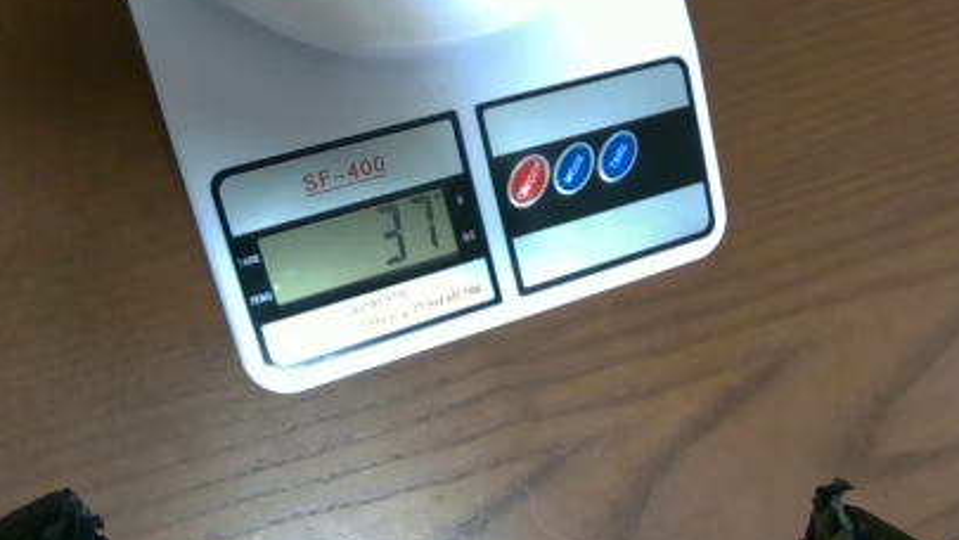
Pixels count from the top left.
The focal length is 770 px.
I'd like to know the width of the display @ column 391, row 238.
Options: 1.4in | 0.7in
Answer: 0.7in
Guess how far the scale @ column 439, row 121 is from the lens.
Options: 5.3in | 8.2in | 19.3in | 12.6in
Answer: 8.2in
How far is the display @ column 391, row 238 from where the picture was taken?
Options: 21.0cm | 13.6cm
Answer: 21.0cm
